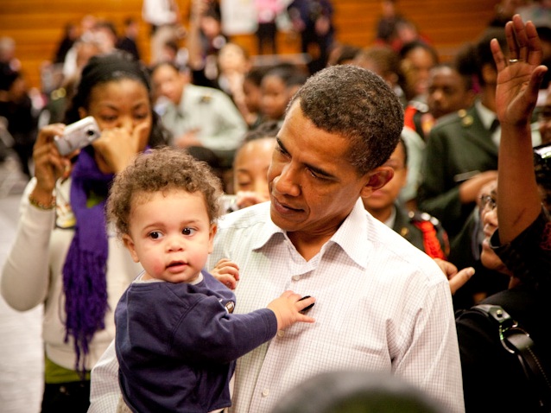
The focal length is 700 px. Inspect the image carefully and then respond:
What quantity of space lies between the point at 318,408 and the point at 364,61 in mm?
5007

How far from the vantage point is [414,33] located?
36.6 feet

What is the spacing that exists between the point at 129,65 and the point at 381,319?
158 centimetres

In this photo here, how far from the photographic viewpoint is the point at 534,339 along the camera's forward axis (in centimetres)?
199

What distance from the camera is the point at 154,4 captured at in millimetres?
13820

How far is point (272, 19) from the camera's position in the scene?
14.1m

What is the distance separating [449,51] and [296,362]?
14361 millimetres

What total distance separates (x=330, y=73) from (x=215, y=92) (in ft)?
18.0

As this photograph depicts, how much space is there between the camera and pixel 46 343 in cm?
250

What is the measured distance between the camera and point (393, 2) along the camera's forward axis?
13.6m

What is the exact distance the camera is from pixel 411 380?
165 cm

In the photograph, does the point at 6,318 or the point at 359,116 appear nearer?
the point at 359,116

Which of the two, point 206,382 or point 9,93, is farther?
point 9,93

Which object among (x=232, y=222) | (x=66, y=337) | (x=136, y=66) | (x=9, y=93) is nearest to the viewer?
(x=232, y=222)

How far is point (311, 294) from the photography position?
179cm

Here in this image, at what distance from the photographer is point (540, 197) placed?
2.17 metres

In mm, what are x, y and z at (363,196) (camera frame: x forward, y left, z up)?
(1956, -245, 28)

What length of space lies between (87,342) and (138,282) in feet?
2.53

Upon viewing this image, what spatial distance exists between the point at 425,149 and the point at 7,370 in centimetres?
283

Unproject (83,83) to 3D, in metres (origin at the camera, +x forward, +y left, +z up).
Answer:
(2.70, 0.74, 0.47)

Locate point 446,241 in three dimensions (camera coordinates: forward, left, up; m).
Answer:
(3.05, -0.75, -0.15)

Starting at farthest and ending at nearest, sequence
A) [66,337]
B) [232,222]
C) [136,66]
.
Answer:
1. [136,66]
2. [66,337]
3. [232,222]

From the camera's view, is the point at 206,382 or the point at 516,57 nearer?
the point at 206,382
